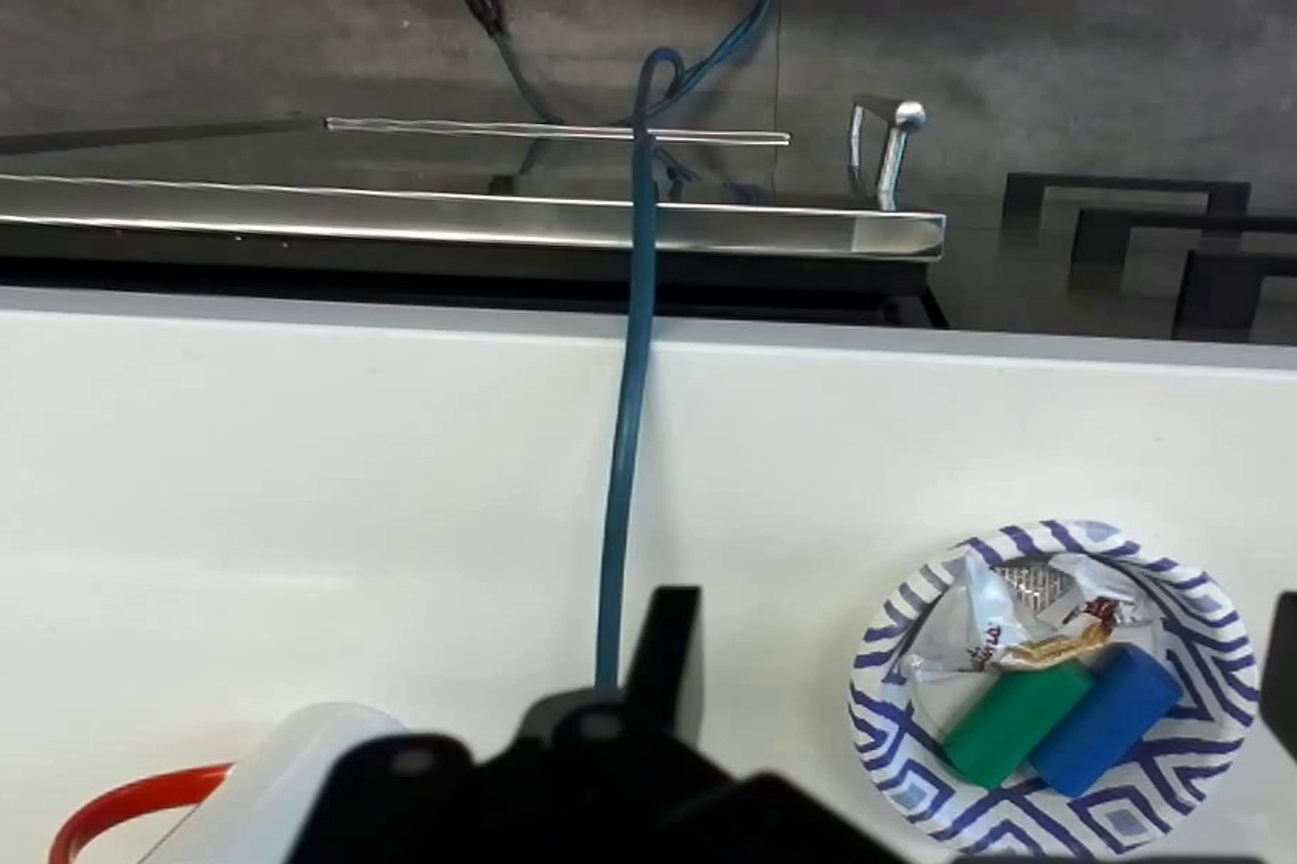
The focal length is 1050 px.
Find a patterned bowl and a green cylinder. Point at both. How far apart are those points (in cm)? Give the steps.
Patterned bowl: pixel (1013, 819), depth ≈ 42.8 cm
Green cylinder: pixel (1033, 697), depth ≈ 40.5 cm
Difference in the image plane ≈ 5.4 cm
Depth difference = 42.8 - 40.5 = 2.3 cm
Straight-line distance = √(difference in the image plane² + depth difference²) = √(5.4² + 2.3²) = 5.9 cm
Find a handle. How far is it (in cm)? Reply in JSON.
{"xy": [169, 790], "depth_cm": 41.5}
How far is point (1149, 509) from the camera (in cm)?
40.1
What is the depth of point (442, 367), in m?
0.387
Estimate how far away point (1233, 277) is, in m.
0.487
